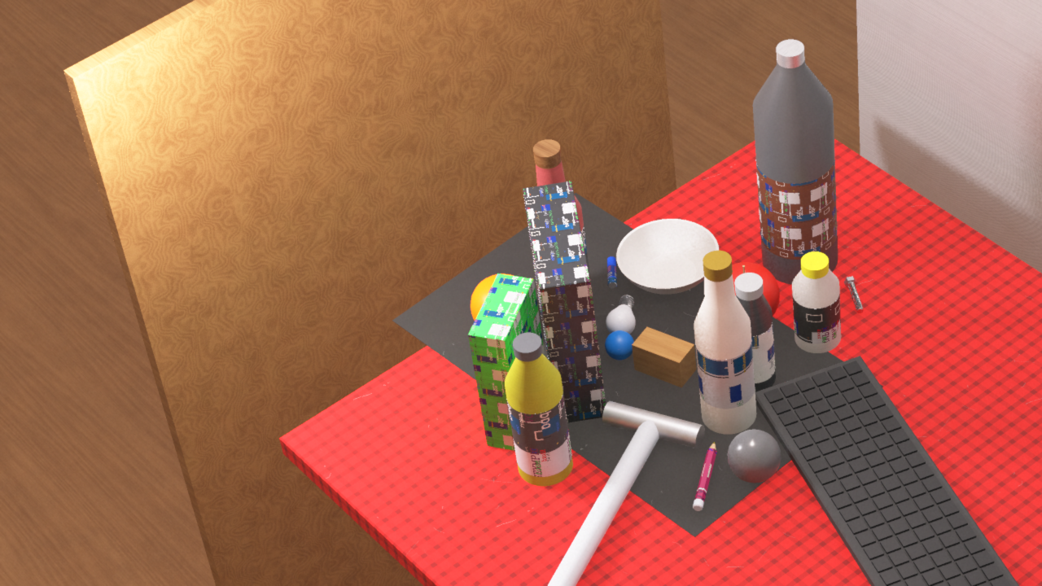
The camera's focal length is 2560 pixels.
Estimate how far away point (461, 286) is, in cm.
300.2
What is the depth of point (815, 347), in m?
2.851
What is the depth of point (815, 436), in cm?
274.3
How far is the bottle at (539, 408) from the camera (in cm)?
265.1
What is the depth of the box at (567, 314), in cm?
283.0
